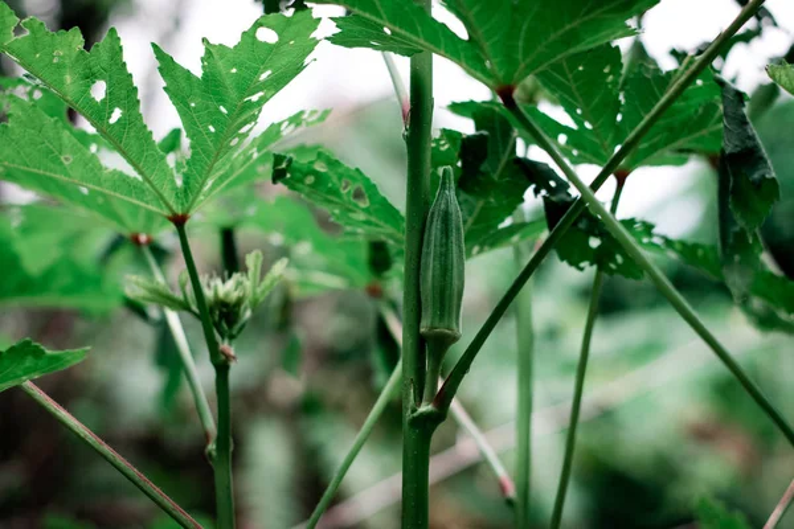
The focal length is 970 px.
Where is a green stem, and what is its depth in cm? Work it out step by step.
Pixel: (183, 353)
Edge pixels: (146, 245), (212, 441)
Size in the image = sqrt((212 - 146)^2 + (441 - 245)^2) = 207 px
Real size: about 13.9 cm
Depth = focal length * real size / size in the image = 970 * 13.9 / 207 = 65.1 cm
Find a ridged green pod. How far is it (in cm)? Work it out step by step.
Pixel: (442, 267)
Edge pixels: (441, 352), (446, 167)
Size in the image = sqrt((446 - 441)^2 + (352 - 167)^2) = 185 px
Real size: about 9.8 cm
Depth = focal length * real size / size in the image = 970 * 9.8 / 185 = 51.4 cm
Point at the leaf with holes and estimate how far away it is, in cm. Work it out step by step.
Pixel: (232, 97)
Edge pixels: (179, 210), (298, 12)
Size in the image = sqrt((298 - 179)^2 + (210 - 12)^2) = 231 px
Real size: about 12.8 cm
Depth = focal length * real size / size in the image = 970 * 12.8 / 231 = 53.7 cm
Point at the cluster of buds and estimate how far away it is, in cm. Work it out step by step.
Pixel: (216, 294)
Edge pixels: (131, 298), (274, 286)
Size in the image = sqrt((274 - 131)^2 + (298 - 286)^2) = 144 px
Real size: about 8.9 cm
Depth = focal length * real size / size in the image = 970 * 8.9 / 144 = 60.0 cm
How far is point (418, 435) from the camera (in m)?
0.516
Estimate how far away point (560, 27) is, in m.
0.508
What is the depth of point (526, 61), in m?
0.530
